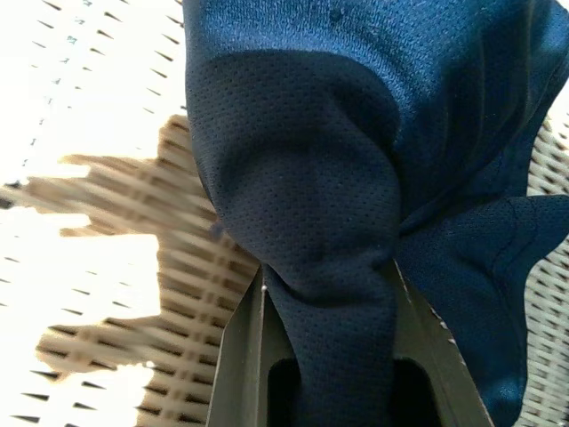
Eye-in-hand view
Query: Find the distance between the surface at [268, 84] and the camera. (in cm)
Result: 6.4 centimeters.
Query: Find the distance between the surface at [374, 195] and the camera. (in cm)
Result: 7.1 centimeters.
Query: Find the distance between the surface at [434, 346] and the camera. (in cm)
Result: 7.1 centimeters.
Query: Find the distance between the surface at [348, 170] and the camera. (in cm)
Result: 6.8 centimeters.
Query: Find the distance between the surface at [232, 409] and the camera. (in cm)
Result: 6.1 centimeters.
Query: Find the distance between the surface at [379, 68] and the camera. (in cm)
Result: 7.7 centimeters.
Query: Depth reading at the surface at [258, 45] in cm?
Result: 6.7 centimeters.
